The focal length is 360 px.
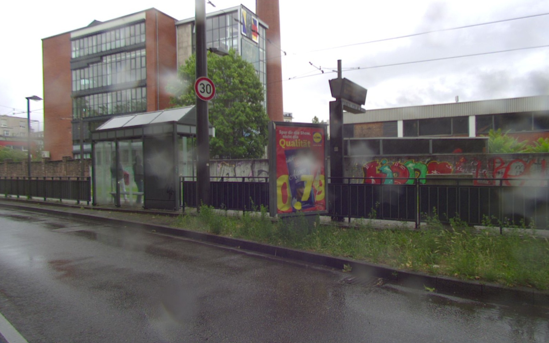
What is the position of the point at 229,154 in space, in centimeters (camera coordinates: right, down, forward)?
(-414, -154, 3327)

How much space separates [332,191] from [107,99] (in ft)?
131

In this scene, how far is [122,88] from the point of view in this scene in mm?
39979

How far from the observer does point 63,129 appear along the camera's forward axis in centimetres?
4478

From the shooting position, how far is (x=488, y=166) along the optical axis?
1545 centimetres

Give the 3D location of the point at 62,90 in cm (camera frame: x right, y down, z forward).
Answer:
(-2608, -964, 4495)

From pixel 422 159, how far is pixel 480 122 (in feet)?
36.9

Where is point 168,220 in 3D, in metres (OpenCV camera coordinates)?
(-2.88, 1.30, 9.95)

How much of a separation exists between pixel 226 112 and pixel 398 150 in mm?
18522

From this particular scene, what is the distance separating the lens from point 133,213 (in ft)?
37.1

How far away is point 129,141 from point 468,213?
1191 centimetres

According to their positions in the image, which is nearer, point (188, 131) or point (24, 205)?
point (188, 131)

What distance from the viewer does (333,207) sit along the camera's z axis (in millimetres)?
7995

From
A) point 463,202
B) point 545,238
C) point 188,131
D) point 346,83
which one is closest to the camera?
point 545,238

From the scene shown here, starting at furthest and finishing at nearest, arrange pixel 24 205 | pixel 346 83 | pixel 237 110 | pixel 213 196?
pixel 237 110, pixel 24 205, pixel 213 196, pixel 346 83

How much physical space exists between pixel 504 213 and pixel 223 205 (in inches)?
249

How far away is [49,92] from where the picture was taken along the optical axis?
46108 millimetres

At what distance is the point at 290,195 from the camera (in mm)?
7222

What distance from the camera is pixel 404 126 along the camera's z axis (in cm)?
2262

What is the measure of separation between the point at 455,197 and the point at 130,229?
8.00 metres

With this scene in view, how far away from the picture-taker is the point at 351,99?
859 cm

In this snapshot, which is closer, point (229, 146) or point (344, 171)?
point (344, 171)

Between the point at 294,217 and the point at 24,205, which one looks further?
the point at 24,205
